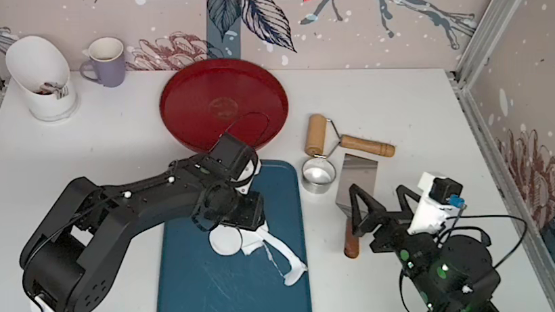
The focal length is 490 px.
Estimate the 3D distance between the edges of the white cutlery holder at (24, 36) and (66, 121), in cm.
21.0
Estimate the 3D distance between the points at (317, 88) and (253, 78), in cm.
16.2
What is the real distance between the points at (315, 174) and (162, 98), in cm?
40.0
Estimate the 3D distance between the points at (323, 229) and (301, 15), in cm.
51.3
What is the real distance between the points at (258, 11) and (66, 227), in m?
0.779
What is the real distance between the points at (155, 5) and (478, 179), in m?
0.808
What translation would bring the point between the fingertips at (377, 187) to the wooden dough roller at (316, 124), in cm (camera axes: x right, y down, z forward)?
-2.7, -9.7, 31.9
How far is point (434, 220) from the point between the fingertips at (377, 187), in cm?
12.0
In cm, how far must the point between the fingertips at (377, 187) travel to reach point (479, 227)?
18.4
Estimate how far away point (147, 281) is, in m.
0.898
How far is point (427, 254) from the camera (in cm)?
68.4
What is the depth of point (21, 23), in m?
1.170
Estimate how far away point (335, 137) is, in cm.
110.7
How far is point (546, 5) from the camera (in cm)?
98.8
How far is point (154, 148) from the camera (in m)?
1.131
